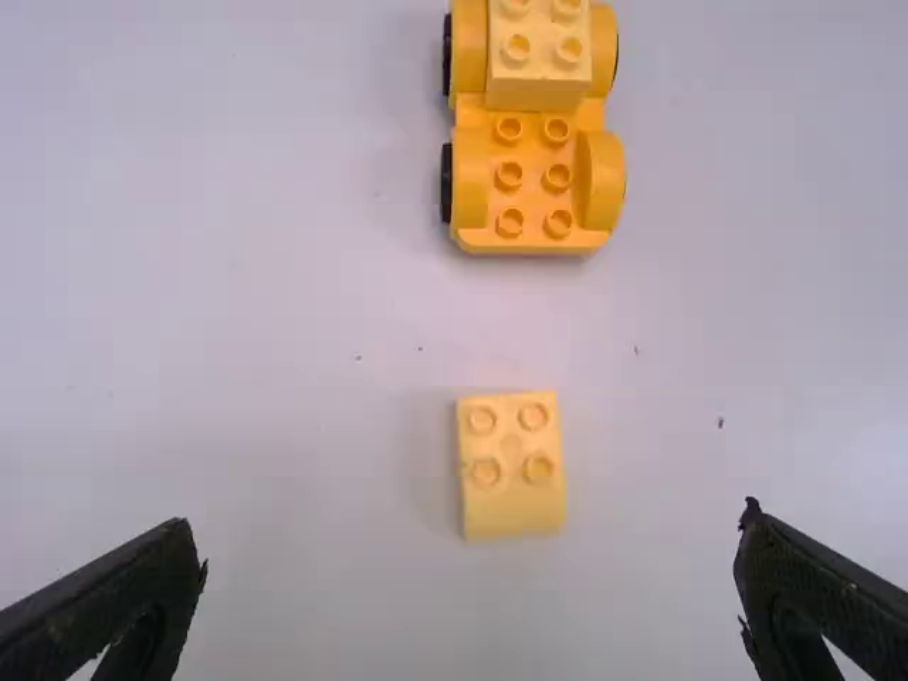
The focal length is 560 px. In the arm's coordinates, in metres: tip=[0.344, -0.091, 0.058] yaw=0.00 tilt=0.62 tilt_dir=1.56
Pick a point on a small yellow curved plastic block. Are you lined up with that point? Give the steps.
Small yellow curved plastic block: at (511, 463)
Spot straight below the gripper: (467, 498)
Gap right in the image ~ 0.013 m
Gap up in the image ~ 0.011 m
Image right, in the arm's axes = (cos(yaw), sin(yaw)) = (cos(0.00), sin(0.00)) = (1.000, 0.000)
Image up, in the arm's axes = (-sin(yaw), cos(yaw)) = (0.000, 1.000)
Move = gap right * image right + gap up * image up = 0.013 * (1.000, 0.000) + 0.011 * (0.000, 1.000) = (0.013, 0.011) m
Target = tip + move = (0.344, -0.091) + (0.013, 0.011) = (0.357, -0.080) m
Length of the move = sqrt(0.013**2 + 0.011**2) = 0.017 m
Lined up (within 0.02 m)? 0.017 < 0.02, so yes
